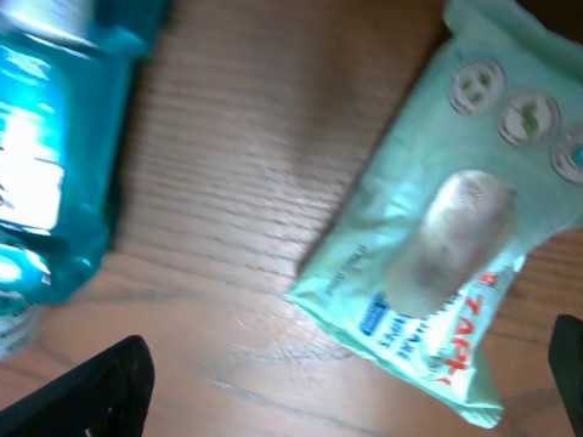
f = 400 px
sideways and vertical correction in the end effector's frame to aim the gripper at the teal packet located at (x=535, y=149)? right by 4.9 cm; up by 4.5 cm
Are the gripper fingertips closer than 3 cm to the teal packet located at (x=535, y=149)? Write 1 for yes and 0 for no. 0
